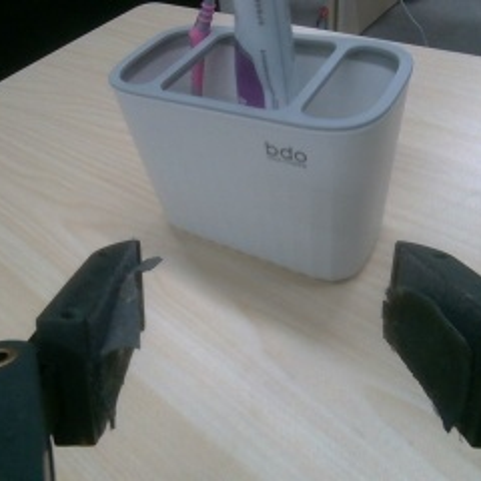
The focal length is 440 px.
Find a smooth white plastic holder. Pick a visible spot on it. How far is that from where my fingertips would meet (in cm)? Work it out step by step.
Where the fingertips would meet: at (260, 265), depth ≈ 11.2 cm
Smooth white plastic holder: at (273, 181), depth ≈ 21.1 cm
Forward = object depth - fingertip depth = 21.1 - 11.2 = 9.9 cm
Right of the fingertips ≈ 1.4 cm
Down from the fingertips ≈ -3.5 cm
Straight-line distance = √(forward² + right² + down²) = √(9.9² + 1.4² + (-3.5)²) = 10.6 cm
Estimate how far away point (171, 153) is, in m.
0.241
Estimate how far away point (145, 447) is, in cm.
21.6
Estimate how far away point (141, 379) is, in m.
0.240
